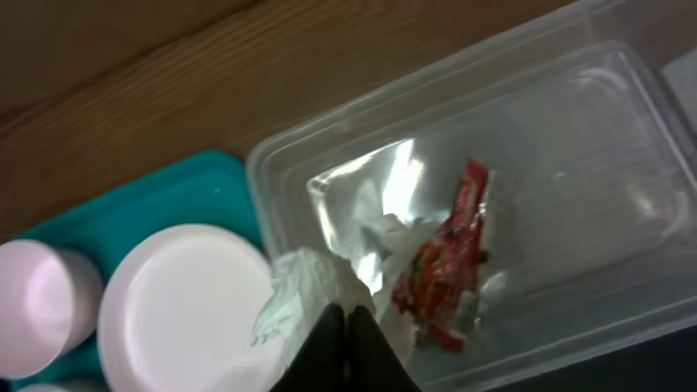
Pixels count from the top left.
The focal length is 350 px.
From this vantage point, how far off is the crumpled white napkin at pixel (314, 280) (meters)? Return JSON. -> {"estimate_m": 0.110}
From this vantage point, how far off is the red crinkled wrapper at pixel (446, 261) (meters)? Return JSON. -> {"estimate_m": 0.254}
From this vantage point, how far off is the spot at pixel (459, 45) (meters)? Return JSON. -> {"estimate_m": 0.318}
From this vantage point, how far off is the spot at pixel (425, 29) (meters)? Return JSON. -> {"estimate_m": 0.326}
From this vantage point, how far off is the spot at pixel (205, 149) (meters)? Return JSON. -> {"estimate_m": 0.355}
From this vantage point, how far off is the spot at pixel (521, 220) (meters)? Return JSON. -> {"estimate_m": 0.292}
